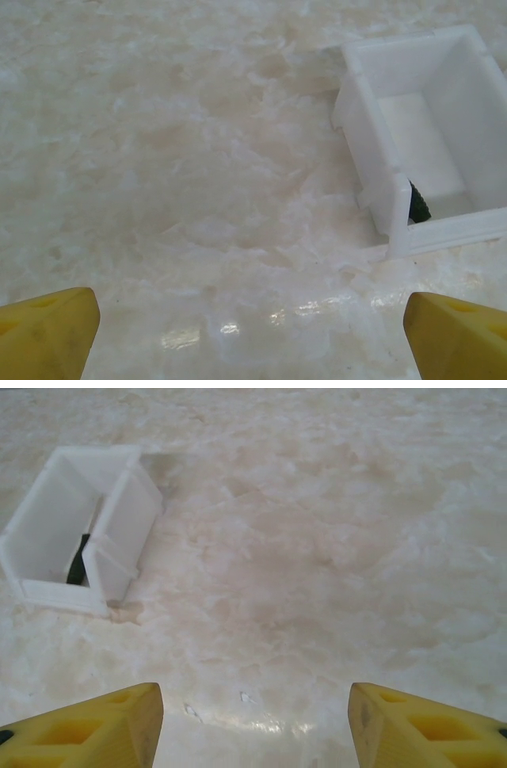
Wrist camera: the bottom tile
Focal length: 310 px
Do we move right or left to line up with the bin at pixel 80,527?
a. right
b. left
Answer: b. left
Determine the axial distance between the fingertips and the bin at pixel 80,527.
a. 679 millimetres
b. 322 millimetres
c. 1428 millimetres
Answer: b. 322 millimetres
